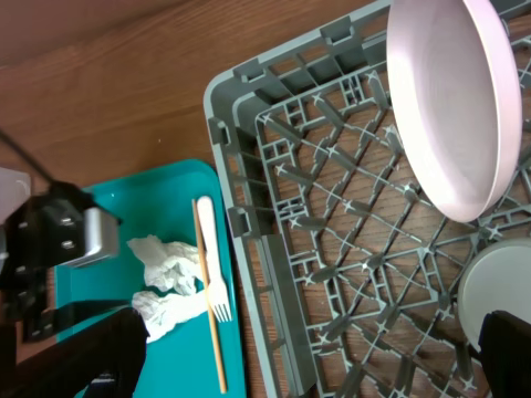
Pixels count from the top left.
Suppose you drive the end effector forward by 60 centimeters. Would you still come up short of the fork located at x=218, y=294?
No.
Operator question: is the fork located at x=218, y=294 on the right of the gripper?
No.
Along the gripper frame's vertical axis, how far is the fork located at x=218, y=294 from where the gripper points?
Down by 21.8 centimeters.
